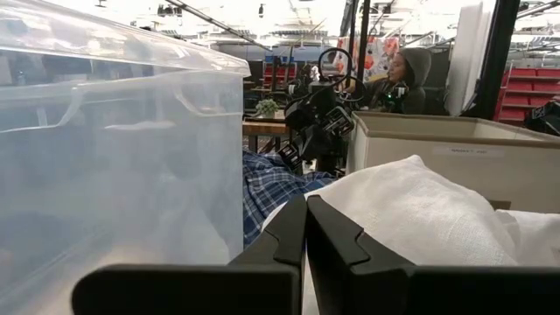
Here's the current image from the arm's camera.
left or right from the fingertips to the plaid shirt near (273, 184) = left
the plaid shirt forward separation from the jaw tips along the gripper's axis (centimeters) = 35.7
